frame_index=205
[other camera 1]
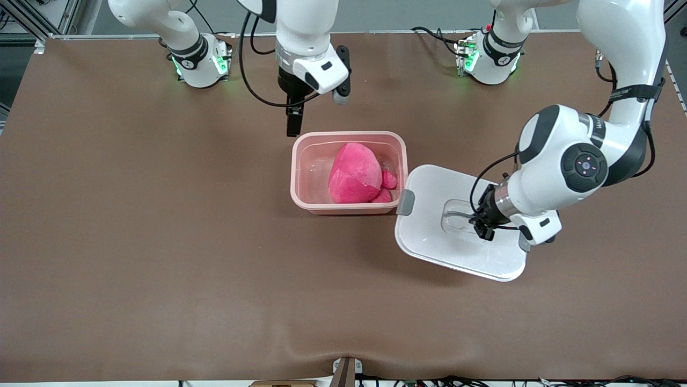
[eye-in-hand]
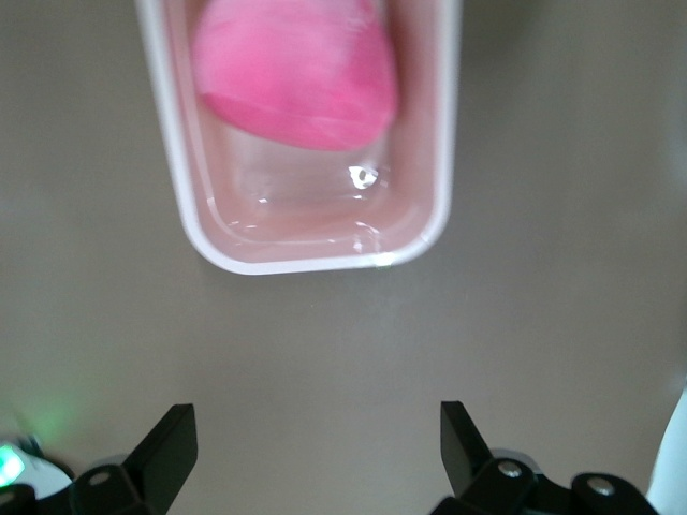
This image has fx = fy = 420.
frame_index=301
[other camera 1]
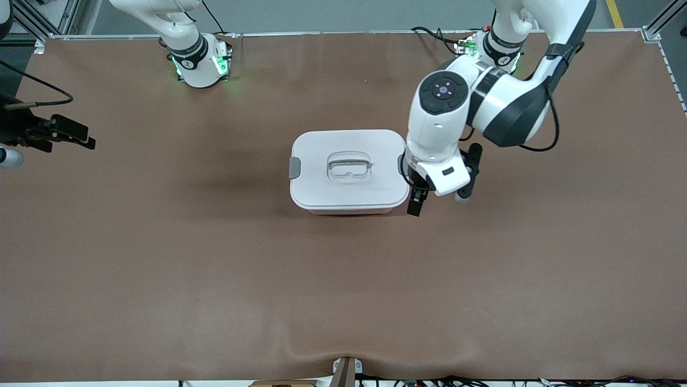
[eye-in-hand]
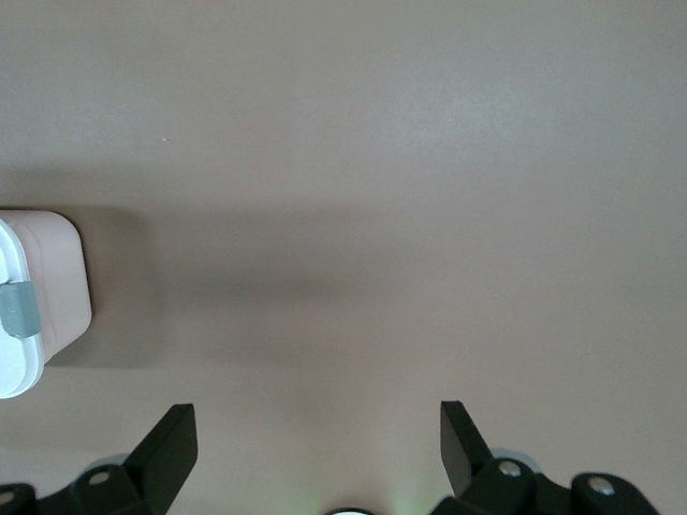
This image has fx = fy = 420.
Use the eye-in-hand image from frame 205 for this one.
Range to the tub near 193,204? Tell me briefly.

Maybe 0.348 m.

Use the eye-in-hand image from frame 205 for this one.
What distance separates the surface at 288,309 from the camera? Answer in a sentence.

The camera is 0.552 m from the surface at 288,309.

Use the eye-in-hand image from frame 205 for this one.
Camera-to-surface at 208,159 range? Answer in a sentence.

I'd estimate 0.407 m.

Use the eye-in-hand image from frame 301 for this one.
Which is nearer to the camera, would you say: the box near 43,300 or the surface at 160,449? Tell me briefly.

Going with the surface at 160,449.

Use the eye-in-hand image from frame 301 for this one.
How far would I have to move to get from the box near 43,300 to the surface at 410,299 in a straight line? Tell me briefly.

Roughly 0.469 m.

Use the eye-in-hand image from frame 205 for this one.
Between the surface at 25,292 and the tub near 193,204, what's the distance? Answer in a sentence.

It's about 0.330 m.

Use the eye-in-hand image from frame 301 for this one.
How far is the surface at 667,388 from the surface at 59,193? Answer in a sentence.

They're about 0.912 m apart.

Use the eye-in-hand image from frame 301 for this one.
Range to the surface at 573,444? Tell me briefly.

0.621 m or so.

